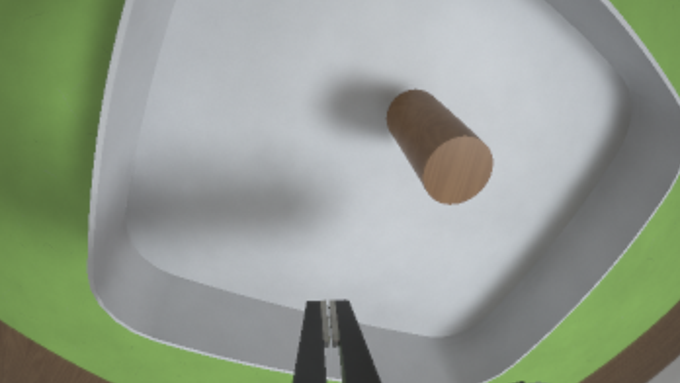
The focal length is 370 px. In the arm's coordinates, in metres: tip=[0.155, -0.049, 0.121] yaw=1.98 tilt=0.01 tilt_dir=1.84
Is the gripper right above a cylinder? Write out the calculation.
Cylinder: pixel (438, 147)
Spot straight below the gripper: (316, 216)
Error right in the image ≈ 0.035 m
Error up in the image ≈ 0.060 m
Image right, in the arm's axes = (cos(yaw), sin(yaw)) = (cos(1.98), sin(1.98)) = (-0.398, 0.917)
Image up, in the arm's axes = (-sin(yaw), cos(yaw)) = (-0.917, -0.398)
Move = error right × image right + error up × image up = 0.035 × (-0.398, 0.917) + 0.060 × (-0.917, -0.398) = (-0.069, 0.008) m
New position = tip + move = (0.155, -0.049) + (-0.069, 0.008) = (0.086, -0.041) m
Distance to move = √((-0.069)² + 0.008²) = 0.069 m
Lined up (within 0.02 m)? 0.069 ≥ 0.02, so no
